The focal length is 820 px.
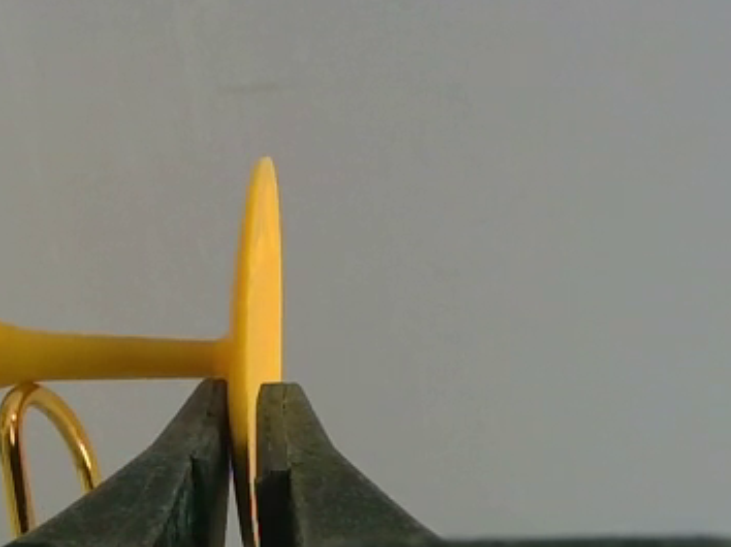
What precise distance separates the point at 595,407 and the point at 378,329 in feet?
0.289

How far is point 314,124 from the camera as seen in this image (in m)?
0.288

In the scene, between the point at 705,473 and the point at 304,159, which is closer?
the point at 304,159

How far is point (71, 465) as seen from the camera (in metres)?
0.330

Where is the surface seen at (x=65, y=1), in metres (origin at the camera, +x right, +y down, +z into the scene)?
(-0.105, -0.095, 0.275)

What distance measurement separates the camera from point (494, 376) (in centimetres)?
31.5

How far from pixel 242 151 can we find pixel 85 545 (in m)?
0.231

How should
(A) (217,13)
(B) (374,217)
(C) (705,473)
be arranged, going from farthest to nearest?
1. (C) (705,473)
2. (B) (374,217)
3. (A) (217,13)

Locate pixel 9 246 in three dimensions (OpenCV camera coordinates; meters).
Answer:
(-0.137, -0.010, 0.302)

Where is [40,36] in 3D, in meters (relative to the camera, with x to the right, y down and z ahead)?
(-0.115, -0.084, 0.279)

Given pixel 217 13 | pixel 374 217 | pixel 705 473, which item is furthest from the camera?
pixel 705 473

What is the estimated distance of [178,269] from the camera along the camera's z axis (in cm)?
30.4

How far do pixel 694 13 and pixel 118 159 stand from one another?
0.663 feet

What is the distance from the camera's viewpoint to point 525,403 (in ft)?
1.043

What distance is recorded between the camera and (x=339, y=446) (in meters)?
0.325

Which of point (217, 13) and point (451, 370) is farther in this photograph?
point (451, 370)

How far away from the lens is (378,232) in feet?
0.981

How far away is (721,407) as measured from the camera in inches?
12.48

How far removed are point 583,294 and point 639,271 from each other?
2.1 centimetres

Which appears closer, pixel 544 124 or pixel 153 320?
pixel 544 124

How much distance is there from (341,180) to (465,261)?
0.177 feet

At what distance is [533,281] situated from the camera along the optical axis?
30.4 cm

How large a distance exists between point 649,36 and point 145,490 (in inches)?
9.65
